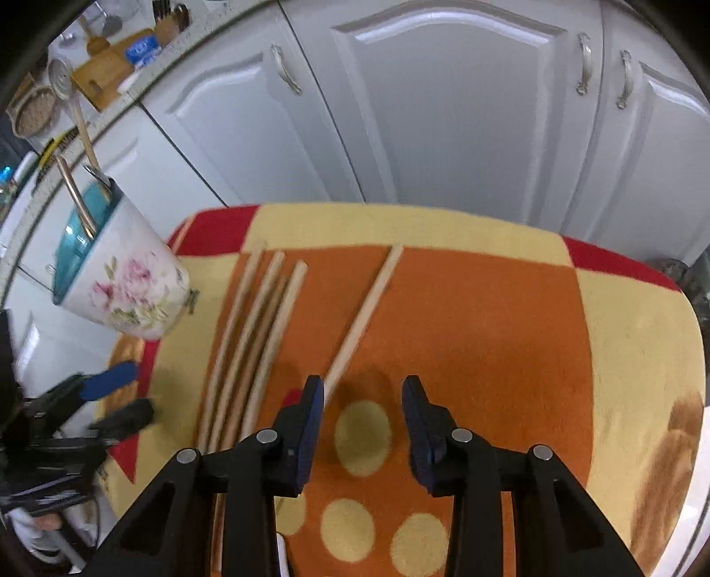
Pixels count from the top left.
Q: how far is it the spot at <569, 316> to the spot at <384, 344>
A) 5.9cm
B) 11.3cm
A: B)
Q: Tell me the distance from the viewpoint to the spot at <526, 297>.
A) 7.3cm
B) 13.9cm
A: B)
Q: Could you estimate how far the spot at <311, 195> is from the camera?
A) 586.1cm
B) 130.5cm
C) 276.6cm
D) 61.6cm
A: D)
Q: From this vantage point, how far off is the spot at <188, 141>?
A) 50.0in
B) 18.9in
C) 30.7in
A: B)
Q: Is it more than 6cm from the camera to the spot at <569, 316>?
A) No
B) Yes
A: B)
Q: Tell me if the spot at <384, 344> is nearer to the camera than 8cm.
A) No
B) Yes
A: A)
